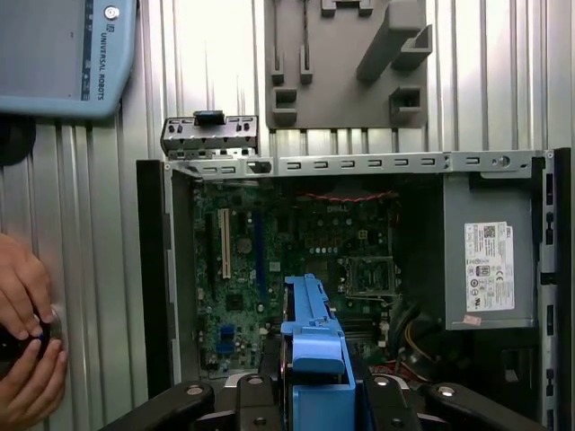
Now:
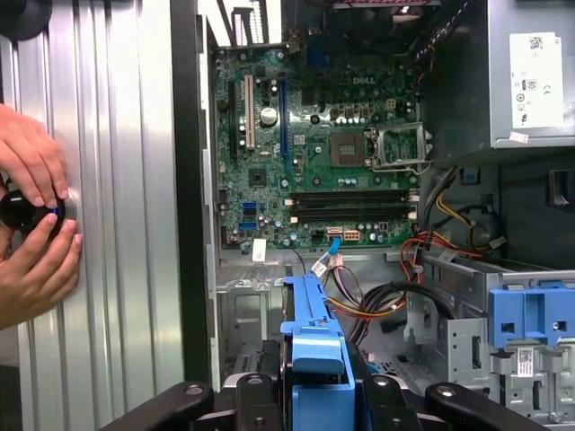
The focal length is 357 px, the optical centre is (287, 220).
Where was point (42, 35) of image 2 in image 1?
[27, 159]
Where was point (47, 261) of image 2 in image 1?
[31, 388]
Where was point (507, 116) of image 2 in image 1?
[461, 300]
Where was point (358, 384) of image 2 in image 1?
on the gripper
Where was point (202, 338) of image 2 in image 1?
out of view
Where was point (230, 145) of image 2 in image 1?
[208, 272]
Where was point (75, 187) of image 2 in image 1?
[59, 303]
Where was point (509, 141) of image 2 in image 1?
[463, 323]
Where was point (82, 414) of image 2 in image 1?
out of view
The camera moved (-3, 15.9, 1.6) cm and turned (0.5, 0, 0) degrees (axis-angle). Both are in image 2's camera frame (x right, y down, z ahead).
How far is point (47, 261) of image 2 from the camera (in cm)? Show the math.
In image 1: (31, 388)
Lens distortion: small
With the camera's turn undone = (31, 388) rotated by (-0.5, 0, 0) degrees = (30, 392)
Shift in y = 392 - 261 = 131 px
Pixels from centre = 392 - 220 = 172 px
Depth = (focal length × move down - pixels from centre × move ahead) / shift = (357 × 15.9 - 172 × 1.6) / 131 = (5676.3 - 275.2) / 131 = 5401.1 / 131 = 41.2 cm
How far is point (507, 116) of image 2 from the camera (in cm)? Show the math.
In image 1: (461, 300)
Lens distortion: small
With the camera's turn undone = (461, 300) rotated by (-0.5, 0, 0) degrees = (461, 303)
Shift in y = 303 - 116 = 187 px
Pixels from centre = 303 - 220 = 83 px
Depth = (focal length × move down - pixels from centre × move ahead) / shift = (357 × 15.9 - 83 × 1.6) / 187 = (5676.3 - 132.8) / 187 = 5543.5 / 187 = 29.6 cm
